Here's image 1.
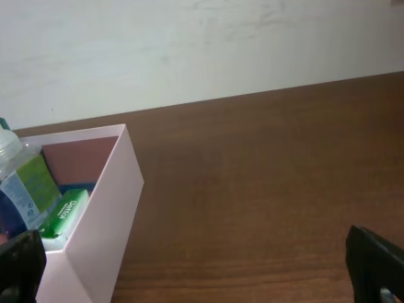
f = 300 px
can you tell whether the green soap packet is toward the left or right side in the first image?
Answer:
Left
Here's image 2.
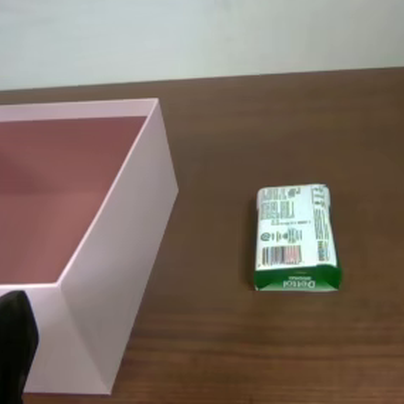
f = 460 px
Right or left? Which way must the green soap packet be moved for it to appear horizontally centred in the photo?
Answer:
Left
